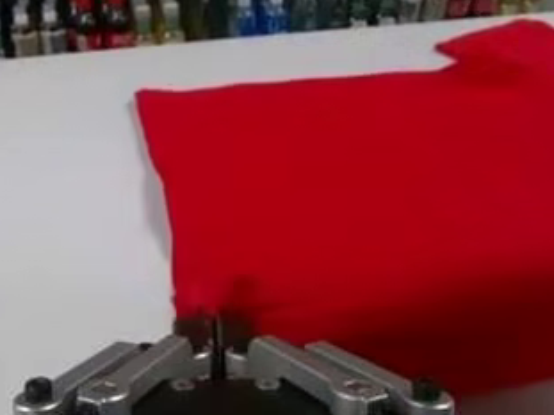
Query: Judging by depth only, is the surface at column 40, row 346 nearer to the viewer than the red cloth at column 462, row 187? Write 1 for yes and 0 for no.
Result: 1
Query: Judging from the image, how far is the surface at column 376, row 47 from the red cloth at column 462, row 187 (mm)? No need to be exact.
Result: 291 millimetres
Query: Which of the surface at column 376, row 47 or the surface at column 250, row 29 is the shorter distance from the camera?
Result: the surface at column 376, row 47
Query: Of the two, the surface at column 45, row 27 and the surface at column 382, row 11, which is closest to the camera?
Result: the surface at column 45, row 27
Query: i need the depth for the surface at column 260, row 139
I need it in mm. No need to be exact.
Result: 456 millimetres
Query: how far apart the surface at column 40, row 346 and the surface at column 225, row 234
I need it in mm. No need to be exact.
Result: 127 millimetres
